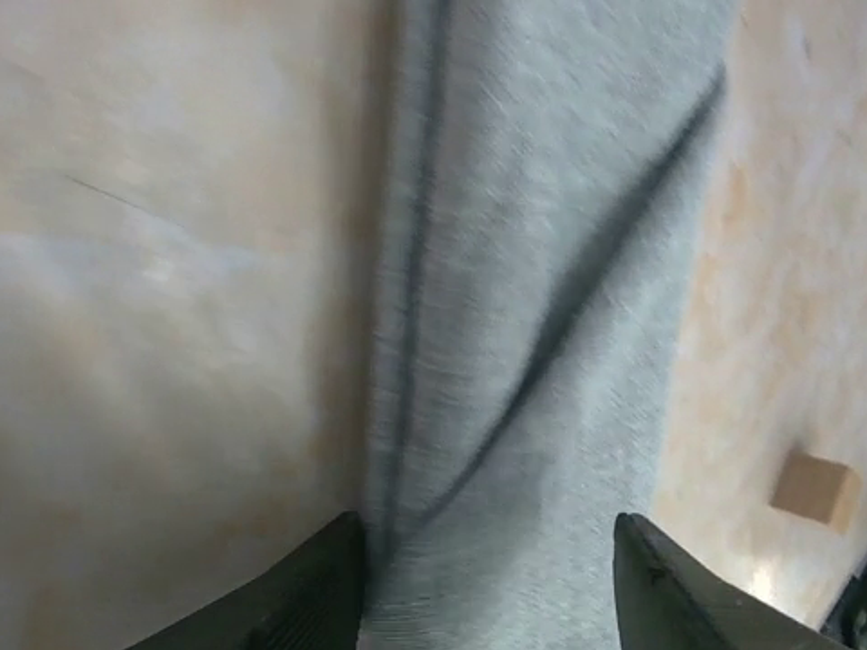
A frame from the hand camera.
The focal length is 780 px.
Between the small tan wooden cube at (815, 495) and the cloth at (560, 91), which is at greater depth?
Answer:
The small tan wooden cube.
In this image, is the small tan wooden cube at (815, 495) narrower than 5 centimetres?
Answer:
Yep.
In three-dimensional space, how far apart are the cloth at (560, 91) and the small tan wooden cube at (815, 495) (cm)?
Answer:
22 centimetres.
